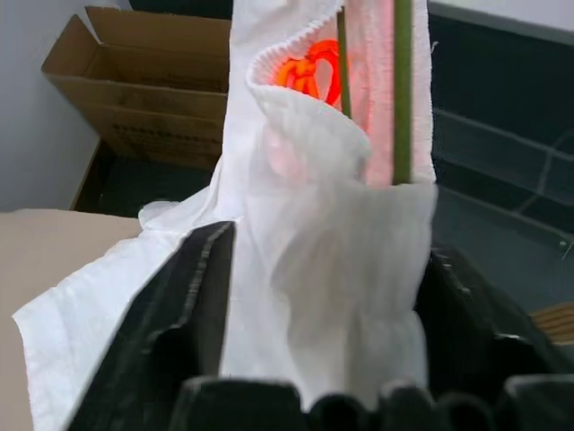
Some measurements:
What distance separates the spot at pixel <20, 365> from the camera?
Approx. 28.2 cm

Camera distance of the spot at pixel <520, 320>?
Approx. 6.3 cm

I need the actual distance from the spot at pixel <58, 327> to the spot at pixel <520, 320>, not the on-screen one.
Approx. 33.7 cm

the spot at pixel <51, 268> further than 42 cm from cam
Nope

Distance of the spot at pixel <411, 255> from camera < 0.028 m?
Nope

